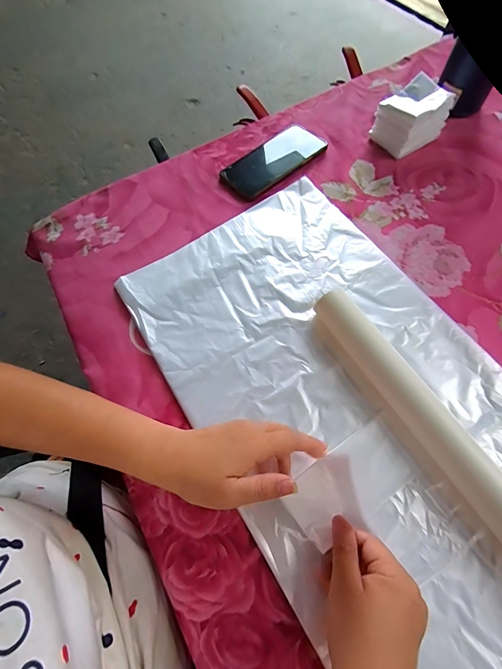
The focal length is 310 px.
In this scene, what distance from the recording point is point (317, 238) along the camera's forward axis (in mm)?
415

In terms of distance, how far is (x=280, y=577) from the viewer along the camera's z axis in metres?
0.273

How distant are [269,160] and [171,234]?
0.608ft

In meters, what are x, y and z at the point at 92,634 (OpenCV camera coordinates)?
(-0.110, 0.207, 0.217)

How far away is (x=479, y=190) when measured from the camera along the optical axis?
432mm

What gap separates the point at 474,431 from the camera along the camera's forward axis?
1.021ft

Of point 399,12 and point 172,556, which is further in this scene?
point 399,12

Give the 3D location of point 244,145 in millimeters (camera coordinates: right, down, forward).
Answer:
(-10, -305, 506)

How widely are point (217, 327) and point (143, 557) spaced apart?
0.803 feet

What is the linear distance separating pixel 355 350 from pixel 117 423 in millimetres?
247

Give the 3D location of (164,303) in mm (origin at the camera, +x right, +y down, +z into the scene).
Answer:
(-107, -39, 388)

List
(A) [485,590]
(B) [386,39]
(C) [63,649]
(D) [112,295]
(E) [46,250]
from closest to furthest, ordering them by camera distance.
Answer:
(C) [63,649]
(A) [485,590]
(D) [112,295]
(E) [46,250]
(B) [386,39]

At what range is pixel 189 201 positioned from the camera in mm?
466

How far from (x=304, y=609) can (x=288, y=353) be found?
230 mm

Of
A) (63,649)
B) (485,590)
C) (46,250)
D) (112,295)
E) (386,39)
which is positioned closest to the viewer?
(63,649)

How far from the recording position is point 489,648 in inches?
9.82

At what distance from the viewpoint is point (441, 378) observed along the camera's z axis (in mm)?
335

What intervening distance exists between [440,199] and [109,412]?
487mm

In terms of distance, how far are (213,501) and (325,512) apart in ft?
0.352

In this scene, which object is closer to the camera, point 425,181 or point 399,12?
point 425,181

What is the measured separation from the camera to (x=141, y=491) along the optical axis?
1.054ft

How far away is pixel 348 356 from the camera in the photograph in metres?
0.342
